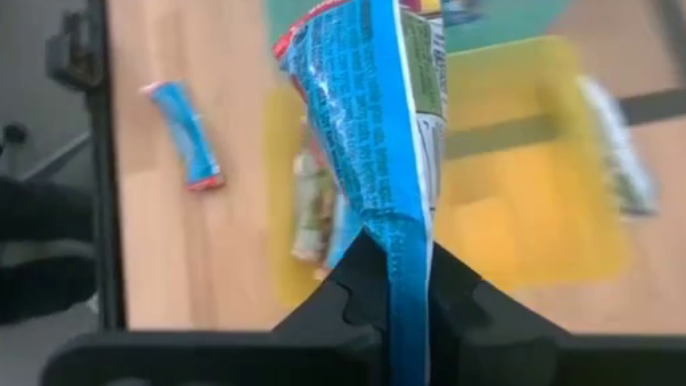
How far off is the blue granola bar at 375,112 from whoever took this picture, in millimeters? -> 87 millimeters
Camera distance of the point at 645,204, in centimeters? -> 33.6 centimeters
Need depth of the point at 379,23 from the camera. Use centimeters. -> 8.9 centimeters
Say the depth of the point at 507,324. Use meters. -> 0.060 meters
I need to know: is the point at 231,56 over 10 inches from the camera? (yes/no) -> yes
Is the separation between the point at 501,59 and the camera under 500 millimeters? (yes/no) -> yes
